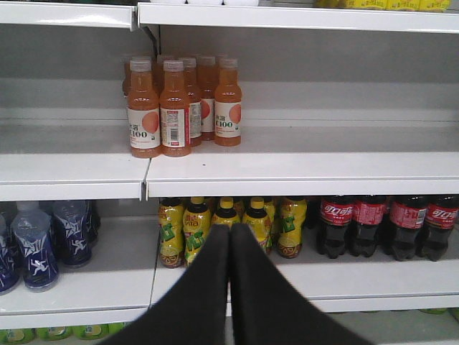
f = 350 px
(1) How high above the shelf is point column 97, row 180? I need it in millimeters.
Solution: approximately 0 mm
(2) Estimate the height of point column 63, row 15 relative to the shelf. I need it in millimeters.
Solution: approximately 280 mm
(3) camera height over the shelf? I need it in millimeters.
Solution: approximately 309 mm
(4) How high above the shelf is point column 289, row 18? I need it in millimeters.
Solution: approximately 286 mm
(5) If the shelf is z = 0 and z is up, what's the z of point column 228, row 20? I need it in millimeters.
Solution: approximately 281 mm
